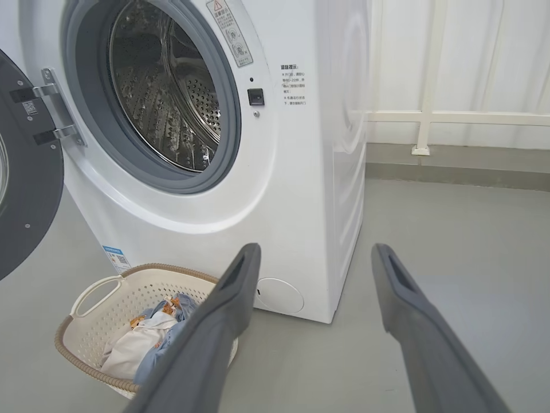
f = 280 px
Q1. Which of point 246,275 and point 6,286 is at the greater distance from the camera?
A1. Point 6,286.

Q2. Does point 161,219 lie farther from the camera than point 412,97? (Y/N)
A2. N.

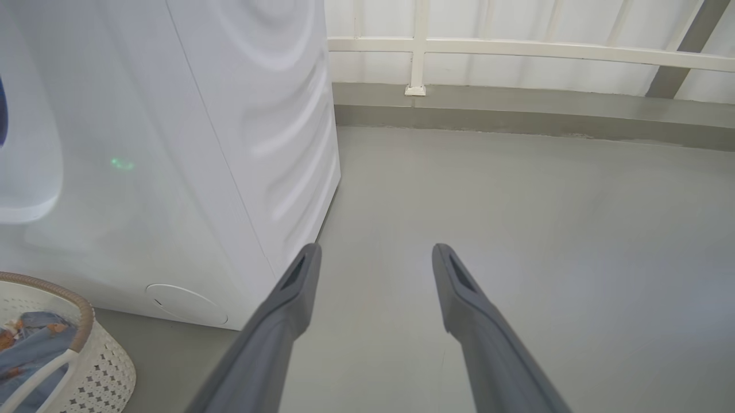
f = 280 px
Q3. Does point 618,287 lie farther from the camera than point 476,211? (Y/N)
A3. N.

